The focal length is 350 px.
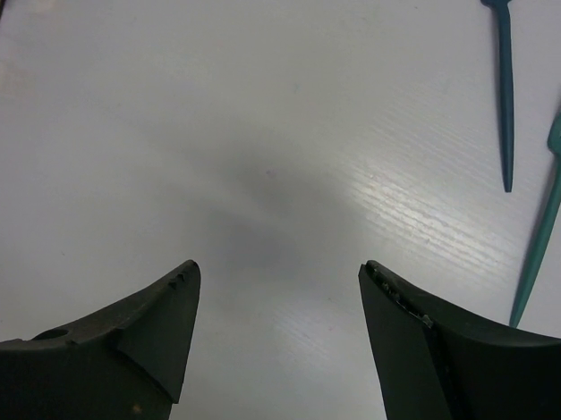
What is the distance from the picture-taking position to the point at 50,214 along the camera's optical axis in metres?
0.300

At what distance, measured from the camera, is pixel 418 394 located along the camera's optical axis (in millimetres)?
87

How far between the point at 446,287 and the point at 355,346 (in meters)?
0.082

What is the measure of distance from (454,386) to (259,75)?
9.81 inches

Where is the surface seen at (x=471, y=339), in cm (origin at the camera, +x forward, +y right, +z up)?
(6.5, 3.6, -2.4)

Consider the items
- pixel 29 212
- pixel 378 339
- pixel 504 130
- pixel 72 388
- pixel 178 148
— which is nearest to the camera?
pixel 72 388

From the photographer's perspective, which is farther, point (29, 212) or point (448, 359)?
point (29, 212)

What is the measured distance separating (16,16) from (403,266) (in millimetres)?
372

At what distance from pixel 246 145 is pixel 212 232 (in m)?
0.074

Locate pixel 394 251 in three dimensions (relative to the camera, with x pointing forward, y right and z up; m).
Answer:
(0.264, 0.084, -0.031)

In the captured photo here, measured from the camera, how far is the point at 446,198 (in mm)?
256

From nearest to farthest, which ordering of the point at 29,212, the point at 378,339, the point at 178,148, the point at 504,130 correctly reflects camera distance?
1. the point at 378,339
2. the point at 504,130
3. the point at 178,148
4. the point at 29,212

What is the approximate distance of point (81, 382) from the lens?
0.062 metres

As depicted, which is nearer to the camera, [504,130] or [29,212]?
[504,130]

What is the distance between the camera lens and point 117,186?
0.290 m

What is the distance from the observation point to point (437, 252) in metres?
0.259

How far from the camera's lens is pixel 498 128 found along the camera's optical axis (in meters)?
0.249

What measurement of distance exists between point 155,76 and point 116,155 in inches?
2.79

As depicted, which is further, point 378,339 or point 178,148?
point 178,148

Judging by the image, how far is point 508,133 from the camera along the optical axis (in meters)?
0.244

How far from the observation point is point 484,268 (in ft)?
0.839

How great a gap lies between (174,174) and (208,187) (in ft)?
0.098

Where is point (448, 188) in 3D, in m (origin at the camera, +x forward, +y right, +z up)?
(0.256, 0.122, 0.016)
